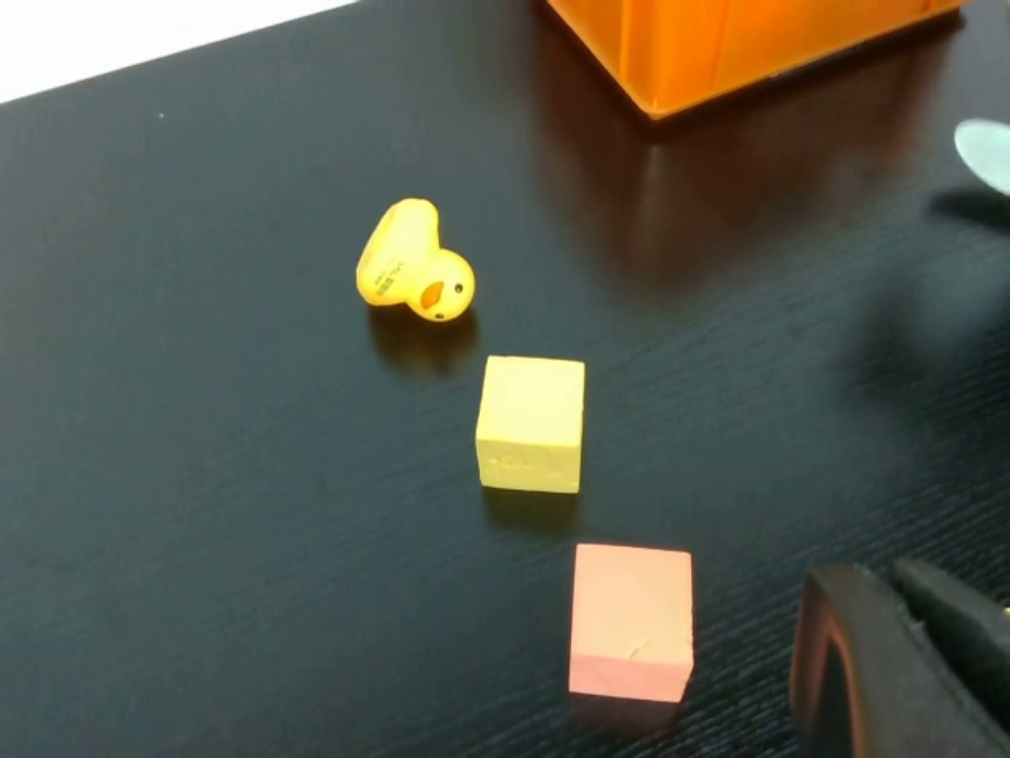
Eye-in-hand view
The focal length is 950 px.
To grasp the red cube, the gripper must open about 1.5 in.
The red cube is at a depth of 11.8 in.
